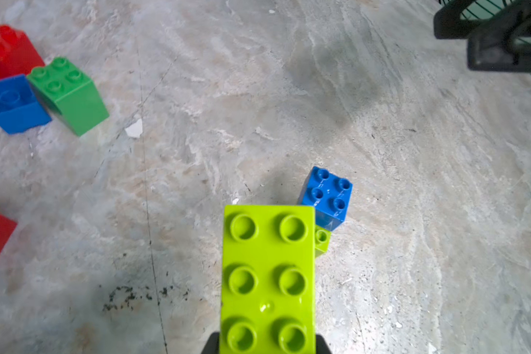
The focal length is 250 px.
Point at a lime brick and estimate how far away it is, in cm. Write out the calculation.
Pixel: (266, 331)
Opposite edges: (221, 309), (314, 310)
Size in the image = sqrt((314 - 221)^2 + (310 - 309)^2) = 93 px
Physical size: about 3.1 cm
Distance = focal length * physical size / size in the image = 250 * 3.1 / 93 = 8.3 cm
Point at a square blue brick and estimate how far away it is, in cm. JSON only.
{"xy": [16, 111], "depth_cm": 18.9}
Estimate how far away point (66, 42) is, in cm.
25.0
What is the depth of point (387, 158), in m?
0.276
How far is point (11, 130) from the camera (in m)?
0.197
